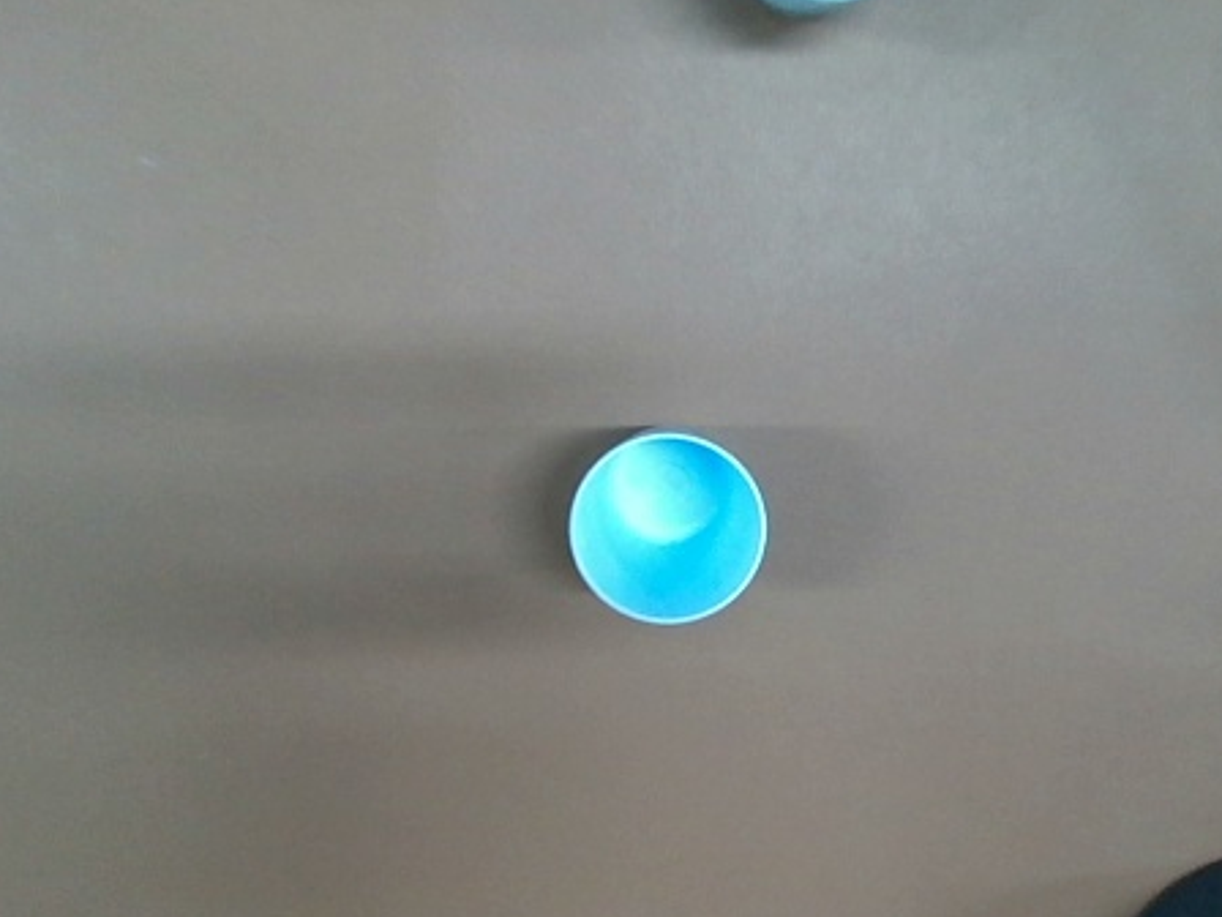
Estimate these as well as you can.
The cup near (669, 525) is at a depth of 47.8 centimetres.
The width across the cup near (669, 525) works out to 8.2 centimetres.
